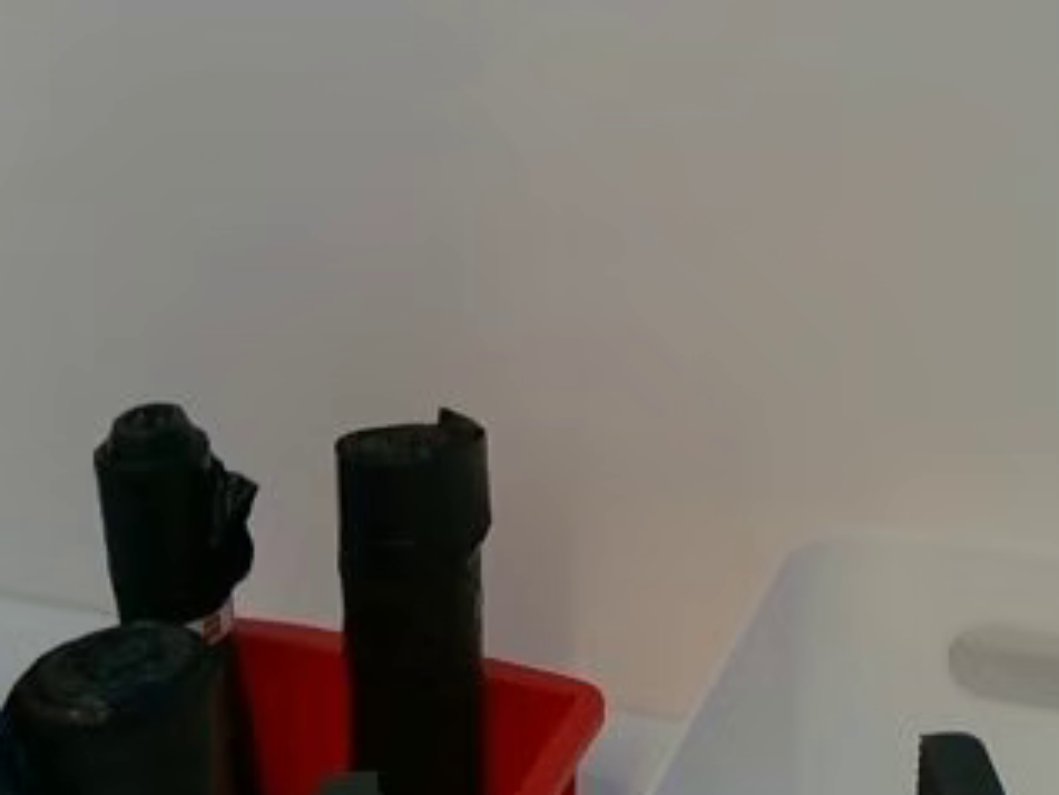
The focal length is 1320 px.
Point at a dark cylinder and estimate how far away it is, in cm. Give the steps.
Pixel: (415, 516)
Edges: (345, 654), (479, 654)
Size in pixels = 479 - 345 = 134 px
Physical size: about 4.3 cm
Depth = focal length * physical size / size in pixels = 1320 * 4.3 / 134 = 42.4 cm
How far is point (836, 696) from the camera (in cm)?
48.2
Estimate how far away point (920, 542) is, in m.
0.469
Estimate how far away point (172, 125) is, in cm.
54.8
